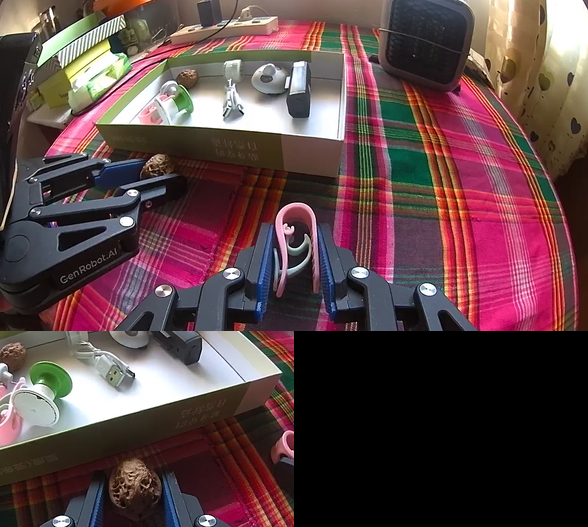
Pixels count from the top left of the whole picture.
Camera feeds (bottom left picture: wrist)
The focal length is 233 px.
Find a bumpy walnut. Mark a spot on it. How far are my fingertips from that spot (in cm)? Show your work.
Where the fingertips would meet: at (132, 477), depth ≈ 13.1 cm
Bumpy walnut: at (134, 488), depth ≈ 9.8 cm
Forward = object depth - fingertip depth = 9.8 - 13.1 = -3.3 cm
Right of the fingertips ≈ 0.1 cm
Down from the fingertips ≈ -0.4 cm
Straight-line distance = √(forward² + right² + down²) = √((-3.3)² + 0.1² + (-0.4)²) = 3.3 cm
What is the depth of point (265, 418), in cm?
16.1
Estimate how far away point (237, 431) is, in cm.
15.4
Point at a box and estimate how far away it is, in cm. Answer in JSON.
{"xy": [95, 440], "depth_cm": 12.0}
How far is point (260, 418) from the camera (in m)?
0.16
